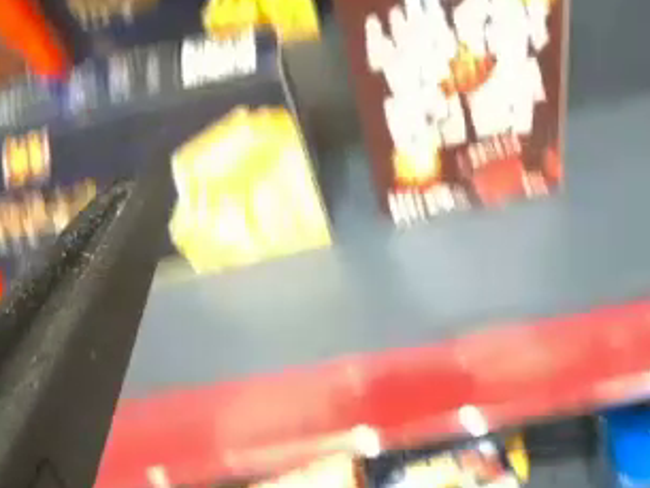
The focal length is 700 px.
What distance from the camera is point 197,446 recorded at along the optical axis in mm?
321

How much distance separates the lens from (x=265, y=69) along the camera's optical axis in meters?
0.277

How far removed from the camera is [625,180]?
33.8 centimetres

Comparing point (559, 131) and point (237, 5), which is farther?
point (237, 5)

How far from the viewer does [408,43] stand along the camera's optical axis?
0.274 meters

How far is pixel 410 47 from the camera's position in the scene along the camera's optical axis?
0.274 metres

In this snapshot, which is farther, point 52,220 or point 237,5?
point 237,5

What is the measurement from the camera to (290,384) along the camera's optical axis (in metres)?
0.305

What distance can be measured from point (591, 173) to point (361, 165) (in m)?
0.120

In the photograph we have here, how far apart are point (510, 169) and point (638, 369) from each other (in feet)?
0.354

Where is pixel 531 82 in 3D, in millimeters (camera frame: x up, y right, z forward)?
(70, 89, 293)

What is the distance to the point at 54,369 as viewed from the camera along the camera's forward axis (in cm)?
7.6

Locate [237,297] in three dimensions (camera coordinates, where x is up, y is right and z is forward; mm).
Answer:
(-24, -40, 338)

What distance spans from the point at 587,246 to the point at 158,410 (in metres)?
0.204

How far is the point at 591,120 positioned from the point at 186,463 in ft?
0.878

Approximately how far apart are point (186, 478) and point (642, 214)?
24.5 cm

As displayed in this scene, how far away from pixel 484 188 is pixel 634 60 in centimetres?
14.1

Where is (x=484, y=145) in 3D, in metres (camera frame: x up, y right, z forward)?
(0.045, 0.074, 0.316)

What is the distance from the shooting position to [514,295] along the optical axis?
30.7 cm

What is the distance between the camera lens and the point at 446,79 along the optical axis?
287 mm
